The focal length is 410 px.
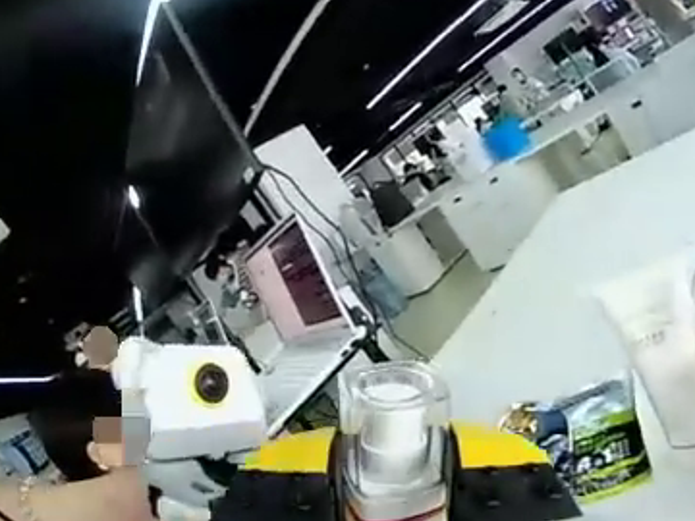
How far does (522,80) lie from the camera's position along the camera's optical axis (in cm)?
446.9

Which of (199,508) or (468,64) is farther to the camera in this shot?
(468,64)

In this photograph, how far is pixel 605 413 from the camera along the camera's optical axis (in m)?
0.319

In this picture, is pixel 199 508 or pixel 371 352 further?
pixel 371 352

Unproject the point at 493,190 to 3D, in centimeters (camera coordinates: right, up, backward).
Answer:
(102.3, 49.9, -270.8)

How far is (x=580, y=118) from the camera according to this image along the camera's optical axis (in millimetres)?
2205

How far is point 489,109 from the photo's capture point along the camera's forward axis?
4.732 meters

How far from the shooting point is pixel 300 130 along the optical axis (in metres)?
4.870

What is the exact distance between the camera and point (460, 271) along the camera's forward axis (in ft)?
12.237

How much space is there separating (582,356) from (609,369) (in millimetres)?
60

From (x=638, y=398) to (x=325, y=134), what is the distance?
5.419 meters

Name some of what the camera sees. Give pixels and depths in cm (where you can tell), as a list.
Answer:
- tube (661, 361): 18.4 cm
- clear-capped bottle (394, 510)

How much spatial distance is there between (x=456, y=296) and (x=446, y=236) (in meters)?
0.831

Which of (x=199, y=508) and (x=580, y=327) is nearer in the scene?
(x=199, y=508)

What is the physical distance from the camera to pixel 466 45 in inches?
181.65

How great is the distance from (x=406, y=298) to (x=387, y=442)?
3.878m

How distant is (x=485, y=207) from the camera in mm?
2835

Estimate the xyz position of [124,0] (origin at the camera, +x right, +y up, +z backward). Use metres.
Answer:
(-1.275, 1.379, -1.638)
